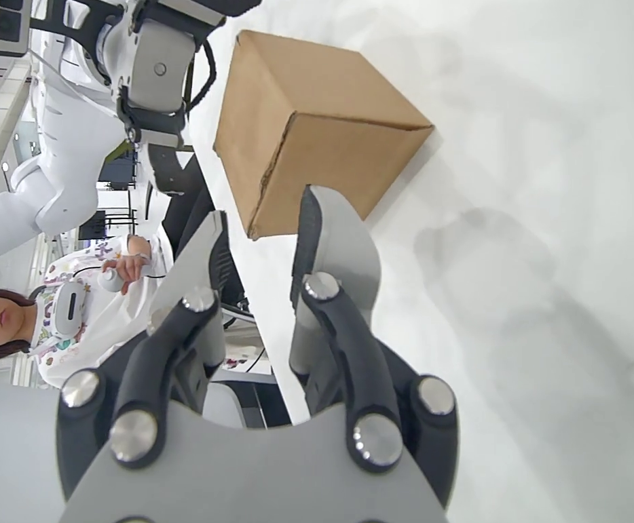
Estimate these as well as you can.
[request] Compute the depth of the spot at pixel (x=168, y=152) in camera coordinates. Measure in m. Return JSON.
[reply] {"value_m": 0.198}
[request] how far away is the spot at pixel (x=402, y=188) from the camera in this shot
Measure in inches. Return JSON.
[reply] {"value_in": 7.2}
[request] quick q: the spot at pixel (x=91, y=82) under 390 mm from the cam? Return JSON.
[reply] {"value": true}
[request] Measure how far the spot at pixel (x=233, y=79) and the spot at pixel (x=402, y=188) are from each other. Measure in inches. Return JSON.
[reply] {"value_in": 4.5}
